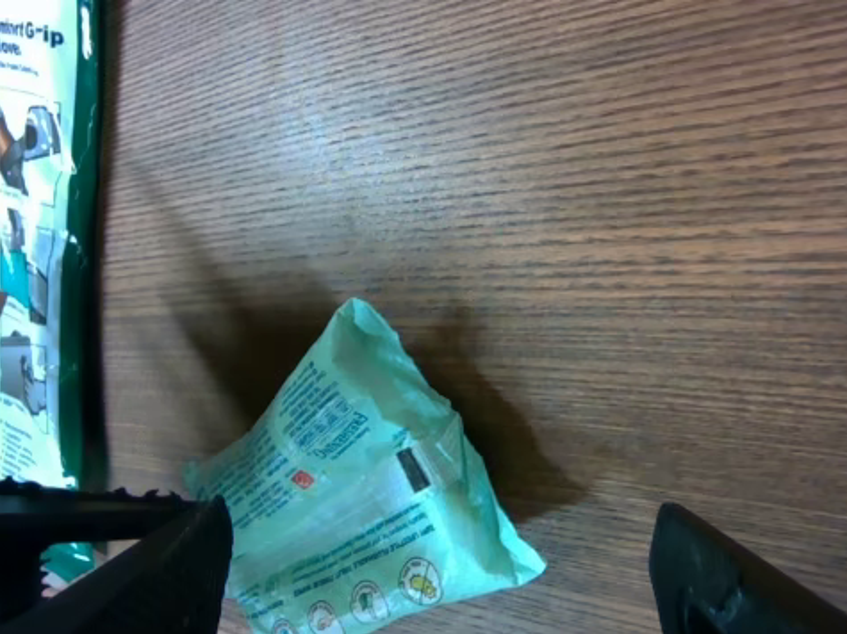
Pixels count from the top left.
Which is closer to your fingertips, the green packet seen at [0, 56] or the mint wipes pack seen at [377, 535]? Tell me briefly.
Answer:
The mint wipes pack sits closer.
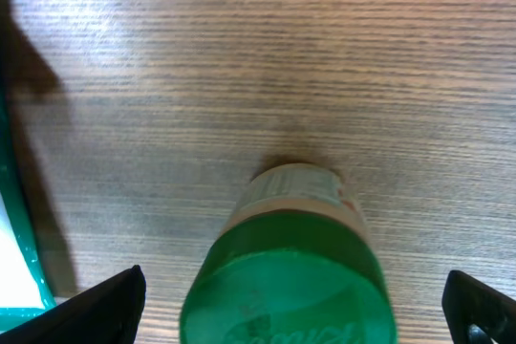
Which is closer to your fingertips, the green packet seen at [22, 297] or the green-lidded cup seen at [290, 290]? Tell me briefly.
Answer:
The green-lidded cup sits closer.
